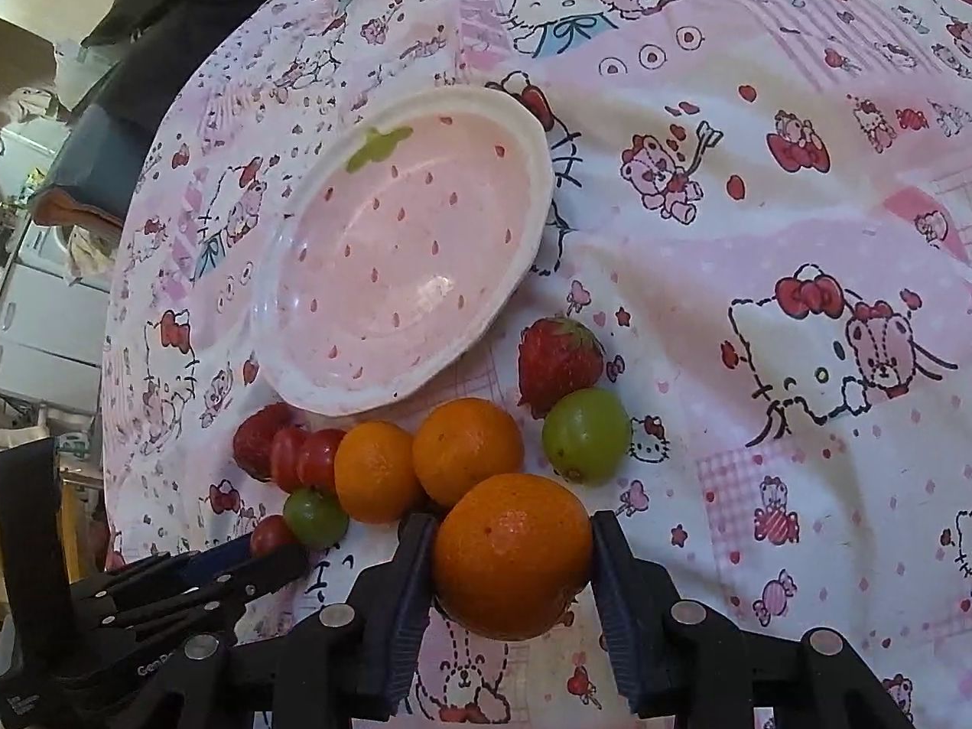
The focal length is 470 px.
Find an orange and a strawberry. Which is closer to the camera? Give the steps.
Orange: at (512, 551), depth ≈ 9.8 cm
Strawberry: at (559, 351), depth ≈ 16.1 cm
Depths: 9.8 < 16.1
Closer to the camera: orange
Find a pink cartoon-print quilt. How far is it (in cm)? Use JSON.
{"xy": [843, 234], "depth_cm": 13.0}
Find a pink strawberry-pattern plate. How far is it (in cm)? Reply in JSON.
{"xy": [414, 227], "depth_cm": 24.3}
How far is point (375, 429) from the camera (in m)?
0.189
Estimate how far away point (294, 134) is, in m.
0.313
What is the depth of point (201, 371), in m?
0.309
